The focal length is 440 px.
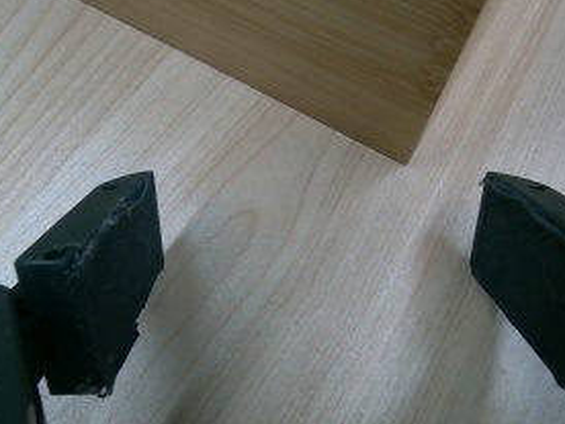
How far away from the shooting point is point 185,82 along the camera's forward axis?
12.3cm

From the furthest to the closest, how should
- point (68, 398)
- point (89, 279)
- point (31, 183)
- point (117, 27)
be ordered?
1. point (117, 27)
2. point (31, 183)
3. point (68, 398)
4. point (89, 279)

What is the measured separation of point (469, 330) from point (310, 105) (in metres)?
0.065

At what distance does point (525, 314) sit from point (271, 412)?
0.051m

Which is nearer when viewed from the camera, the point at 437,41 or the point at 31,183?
the point at 437,41

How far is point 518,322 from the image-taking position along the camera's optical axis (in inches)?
3.12

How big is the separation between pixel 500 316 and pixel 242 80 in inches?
3.44

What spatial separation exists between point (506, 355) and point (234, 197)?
0.228 feet

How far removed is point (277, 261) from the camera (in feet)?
0.331

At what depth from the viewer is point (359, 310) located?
0.316 ft

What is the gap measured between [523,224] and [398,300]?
0.032m

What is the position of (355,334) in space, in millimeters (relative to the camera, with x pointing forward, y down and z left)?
(94, 26, -15)

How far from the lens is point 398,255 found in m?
0.102

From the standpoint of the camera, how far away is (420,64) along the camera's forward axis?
0.279 ft

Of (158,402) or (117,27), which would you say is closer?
(158,402)

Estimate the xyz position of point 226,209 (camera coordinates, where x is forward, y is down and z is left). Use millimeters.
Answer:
(106, 0, 13)

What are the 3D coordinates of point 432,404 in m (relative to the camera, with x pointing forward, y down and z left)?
(0.088, 0.039, -0.030)

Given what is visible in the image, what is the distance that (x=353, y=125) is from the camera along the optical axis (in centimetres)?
11.1

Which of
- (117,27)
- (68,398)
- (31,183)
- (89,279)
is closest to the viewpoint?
(89,279)

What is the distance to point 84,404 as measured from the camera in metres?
0.088

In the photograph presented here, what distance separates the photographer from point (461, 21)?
0.241ft

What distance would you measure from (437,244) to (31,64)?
12.0 centimetres

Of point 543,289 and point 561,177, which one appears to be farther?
point 561,177
